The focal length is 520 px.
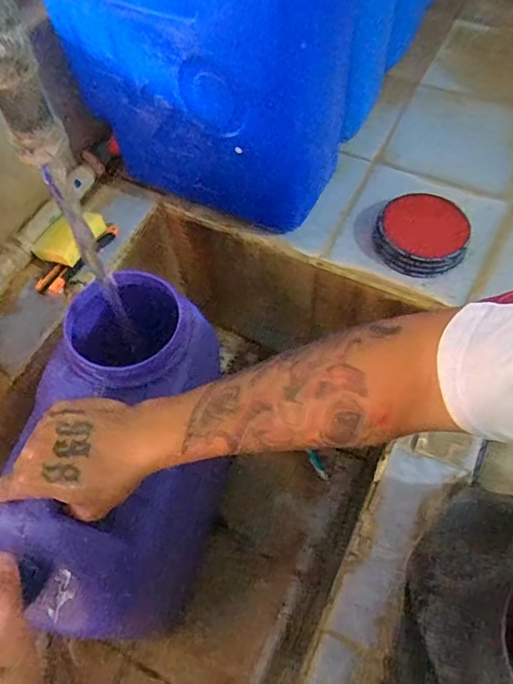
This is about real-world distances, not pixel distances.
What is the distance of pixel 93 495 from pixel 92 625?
11.3 centimetres

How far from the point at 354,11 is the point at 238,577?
75.6cm

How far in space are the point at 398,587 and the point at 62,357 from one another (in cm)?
39.1

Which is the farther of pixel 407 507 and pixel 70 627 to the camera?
pixel 407 507

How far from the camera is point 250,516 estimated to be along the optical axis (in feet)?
2.69

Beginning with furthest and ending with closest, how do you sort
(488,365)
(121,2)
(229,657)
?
(229,657)
(121,2)
(488,365)

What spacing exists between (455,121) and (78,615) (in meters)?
0.88

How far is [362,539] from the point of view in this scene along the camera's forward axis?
0.52 metres

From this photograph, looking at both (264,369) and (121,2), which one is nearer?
(264,369)

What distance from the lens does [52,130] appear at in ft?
1.00

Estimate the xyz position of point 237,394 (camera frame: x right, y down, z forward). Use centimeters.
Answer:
(-1.4, 3.9, 39.6)

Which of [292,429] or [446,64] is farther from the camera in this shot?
[446,64]

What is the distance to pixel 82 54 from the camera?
1.942 feet

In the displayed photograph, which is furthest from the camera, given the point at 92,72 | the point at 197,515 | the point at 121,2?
the point at 197,515

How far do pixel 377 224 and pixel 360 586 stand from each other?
1.446 feet

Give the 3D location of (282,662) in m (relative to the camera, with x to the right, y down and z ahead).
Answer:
(0.036, 0.441, 0.722)

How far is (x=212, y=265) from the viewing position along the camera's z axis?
826 mm

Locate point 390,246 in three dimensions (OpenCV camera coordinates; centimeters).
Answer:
(17.3, -12.4, 67.8)

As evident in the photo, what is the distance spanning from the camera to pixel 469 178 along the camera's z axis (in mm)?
962

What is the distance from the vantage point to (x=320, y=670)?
46.8cm

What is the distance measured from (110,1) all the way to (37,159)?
30.3cm

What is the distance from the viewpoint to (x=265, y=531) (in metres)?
0.81

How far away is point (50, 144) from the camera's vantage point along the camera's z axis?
30.9cm
